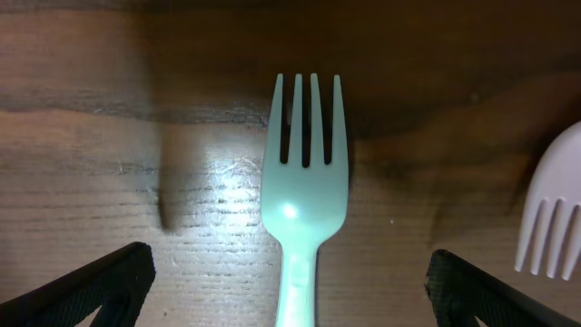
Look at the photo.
[request] How far sideways must you move the gripper to be aligned with the fork at (302, 182)?
[reply] right by 4 mm
[request] Gripper-frame vertical error to the fork at (302, 182)?
Options: down by 30 mm | up by 30 mm
[reply] up by 30 mm
